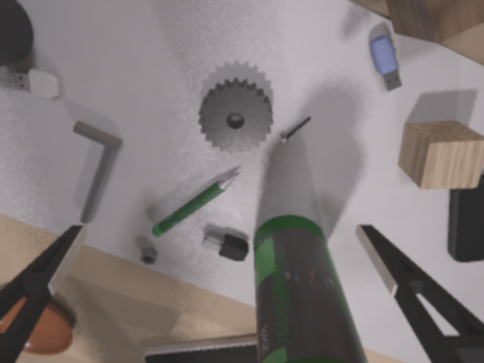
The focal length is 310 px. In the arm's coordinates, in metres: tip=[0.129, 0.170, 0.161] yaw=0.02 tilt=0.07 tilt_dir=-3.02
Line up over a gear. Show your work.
Gear: at (234, 129)
Spot straight below the gripper: (228, 145)
Error right in the image: about 0.003 m
Error up in the image: about 0.011 m
Image right, in the arm's axes = (cos(yaw), sin(yaw)) = (cos(0.02), sin(0.02)) = (1.000, 0.020)
Image up, in the arm's axes = (-sin(yaw), cos(yaw)) = (-0.020, 1.000)
Move = error right * image right + error up * image up = 0.003 * (1.000, 0.020) + 0.011 * (-0.020, 1.000) = (0.003, 0.011) m
Target = tip + move = (0.129, 0.170) + (0.003, 0.011) = (0.132, 0.181) m
Length of the move = sqrt(0.003^2 + 0.011^2) = 0.011 m
Already lined up (within 0.02 m)? 0.011 < 0.02, so yes
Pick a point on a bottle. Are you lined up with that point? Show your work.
Bottle: at (303, 315)
Spot straight below the gripper: (228, 145)
Error right in the image: about 0.042 m
Error up in the image: about -0.065 m
Image right, in the arm's axes = (cos(yaw), sin(yaw)) = (cos(0.02), sin(0.02)) = (1.000, 0.020)
Image up, in the arm's axes = (-sin(yaw), cos(yaw)) = (-0.020, 1.000)
Move = error right * image right + error up * image up = 0.042 * (1.000, 0.020) + (-0.065) * (-0.020, 1.000) = (0.043, -0.064) m
Target = tip + move = (0.129, 0.170) + (0.043, -0.064) = (0.172, 0.106) m
Length of the move = sqrt(0.043^2 + (-0.064)^2) = 0.077 m
Lined up (within 0.02 m)? 0.077 >= 0.02, so no
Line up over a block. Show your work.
Block: at (443, 154)
Spot straight below the gripper: (228, 145)
Error right in the image: about 0.120 m
Error up in the image: about 0.004 m
Image right, in the arm's axes = (cos(yaw), sin(yaw)) = (cos(0.02), sin(0.02)) = (1.000, 0.020)
Image up, in the arm's axes = (-sin(yaw), cos(yaw)) = (-0.020, 1.000)
Move = error right * image right + error up * image up = 0.120 * (1.000, 0.020) + 0.004 * (-0.020, 1.000) = (0.120, 0.006) m
Target = tip + move = (0.129, 0.170) + (0.120, 0.006) = (0.249, 0.176) m
Length of the move = sqrt(0.120^2 + 0.006^2) = 0.120 m
Already lined up (within 0.02 m)? 0.120 >= 0.02, so no
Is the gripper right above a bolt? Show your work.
Bolt: at (294, 130)
Spot straight below the gripper: (228, 145)
Error right in the image: about 0.042 m
Error up in the image: about 0.006 m
Image right, in the arm's axes = (cos(yaw), sin(yaw)) = (cos(0.02), sin(0.02)) = (1.000, 0.020)
Image up, in the arm's axes = (-sin(yaw), cos(yaw)) = (-0.020, 1.000)
Move = error right * image right + error up * image up = 0.042 * (1.000, 0.020) + 0.006 * (-0.020, 1.000) = (0.042, 0.007) m
Target = tip + move = (0.129, 0.170) + (0.042, 0.007) = (0.171, 0.177) m
Length of the move = sqrt(0.042^2 + 0.007^2) = 0.043 m
Lined up (within 0.02 m)? 0.043 >= 0.02, so no
